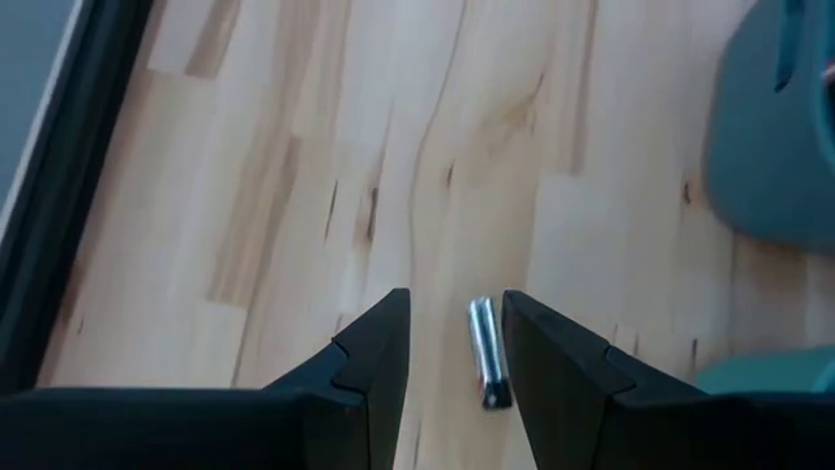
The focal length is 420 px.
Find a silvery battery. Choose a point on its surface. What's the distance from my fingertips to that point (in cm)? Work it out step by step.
Where the fingertips would meet: pixel (460, 315), depth ≈ 11.0 cm
Silvery battery: pixel (485, 351), depth ≈ 19.4 cm
Forward = object depth - fingertip depth = 19.4 - 11.0 = 8.4 cm
Right of the fingertips ≈ 2.0 cm
Down from the fingertips ≈ 3.2 cm
Straight-line distance = √(forward² + right² + down²) = √(8.4² + 2.0² + 3.2²) = 9.2 cm
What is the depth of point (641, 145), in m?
0.213
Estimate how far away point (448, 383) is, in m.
0.197
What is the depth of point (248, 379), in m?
0.201
